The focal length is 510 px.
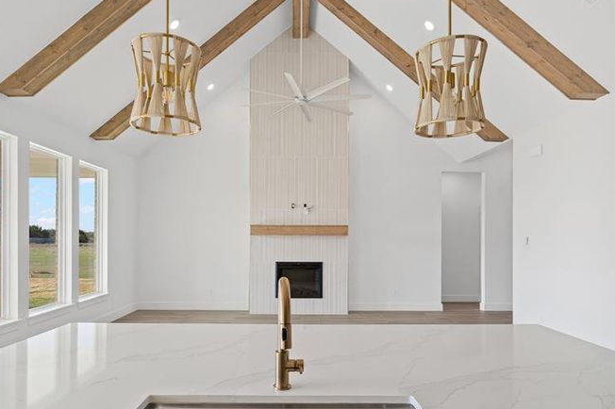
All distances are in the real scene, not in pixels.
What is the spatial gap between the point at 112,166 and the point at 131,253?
145 centimetres

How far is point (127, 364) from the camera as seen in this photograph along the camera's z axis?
146cm

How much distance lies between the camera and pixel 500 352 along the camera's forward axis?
5.32ft

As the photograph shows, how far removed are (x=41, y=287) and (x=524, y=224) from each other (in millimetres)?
5381

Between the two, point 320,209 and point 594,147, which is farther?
point 320,209

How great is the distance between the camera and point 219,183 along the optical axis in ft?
26.1

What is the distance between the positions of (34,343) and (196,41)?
4.84 meters

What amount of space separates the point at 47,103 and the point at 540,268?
5.37m

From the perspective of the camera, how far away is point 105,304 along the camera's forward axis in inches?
262

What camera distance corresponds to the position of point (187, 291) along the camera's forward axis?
7862mm

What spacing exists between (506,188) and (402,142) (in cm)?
173

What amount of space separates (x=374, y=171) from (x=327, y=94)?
1399 millimetres

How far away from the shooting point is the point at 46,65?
13.8ft

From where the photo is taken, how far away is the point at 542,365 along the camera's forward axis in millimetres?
1476

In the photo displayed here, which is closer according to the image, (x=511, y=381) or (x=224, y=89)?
(x=511, y=381)

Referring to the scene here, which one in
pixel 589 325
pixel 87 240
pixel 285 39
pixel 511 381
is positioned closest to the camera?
pixel 511 381

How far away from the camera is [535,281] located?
5.75 metres

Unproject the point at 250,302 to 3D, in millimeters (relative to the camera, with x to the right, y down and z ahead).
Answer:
(-827, 1430, 7314)

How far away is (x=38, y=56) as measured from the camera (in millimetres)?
4213

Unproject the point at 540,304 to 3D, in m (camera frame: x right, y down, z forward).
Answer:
(2.56, 1.11, 5.62)

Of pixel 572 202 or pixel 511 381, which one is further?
pixel 572 202

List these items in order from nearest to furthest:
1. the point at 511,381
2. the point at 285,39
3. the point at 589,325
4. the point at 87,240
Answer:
1. the point at 511,381
2. the point at 589,325
3. the point at 87,240
4. the point at 285,39

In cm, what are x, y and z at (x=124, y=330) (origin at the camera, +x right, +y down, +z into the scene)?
(-71, 49, 195)
